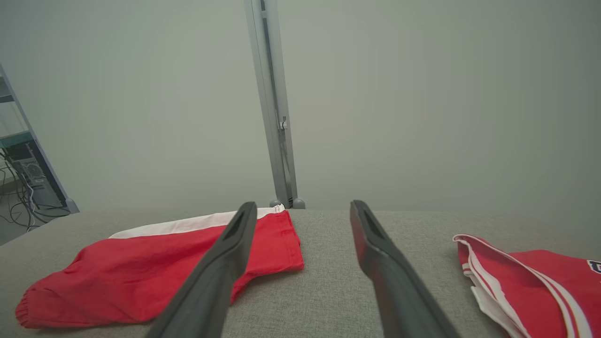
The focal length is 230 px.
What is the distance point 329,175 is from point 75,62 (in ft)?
2.81

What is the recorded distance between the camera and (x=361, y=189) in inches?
26.35

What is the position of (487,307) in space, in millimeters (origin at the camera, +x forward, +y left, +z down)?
(196, -162, 103)

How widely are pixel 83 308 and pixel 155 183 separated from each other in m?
0.67

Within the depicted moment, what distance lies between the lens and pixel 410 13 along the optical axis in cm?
48.8

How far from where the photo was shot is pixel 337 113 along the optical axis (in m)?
0.60

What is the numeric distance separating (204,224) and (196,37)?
0.53 meters

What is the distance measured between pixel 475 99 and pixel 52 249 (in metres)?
0.91

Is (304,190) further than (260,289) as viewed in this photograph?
Yes

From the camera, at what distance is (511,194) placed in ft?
1.90

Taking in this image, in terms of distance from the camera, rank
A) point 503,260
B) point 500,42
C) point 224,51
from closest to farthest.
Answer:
point 503,260
point 500,42
point 224,51

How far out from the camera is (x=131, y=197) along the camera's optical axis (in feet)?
2.81

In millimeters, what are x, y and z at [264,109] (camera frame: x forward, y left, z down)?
(642, 101, -219)

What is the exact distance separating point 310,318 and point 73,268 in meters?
0.27

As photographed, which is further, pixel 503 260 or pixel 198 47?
pixel 198 47

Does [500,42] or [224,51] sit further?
[224,51]

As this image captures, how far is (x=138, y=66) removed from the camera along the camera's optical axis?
2.156 feet

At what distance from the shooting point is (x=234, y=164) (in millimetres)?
719

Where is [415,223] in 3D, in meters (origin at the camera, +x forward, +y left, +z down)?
(0.343, -0.170, 0.052)

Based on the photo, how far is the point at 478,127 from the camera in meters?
0.54

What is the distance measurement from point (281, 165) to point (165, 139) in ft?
1.26

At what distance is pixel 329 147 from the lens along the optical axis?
64.5 cm

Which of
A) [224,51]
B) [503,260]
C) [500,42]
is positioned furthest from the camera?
[224,51]
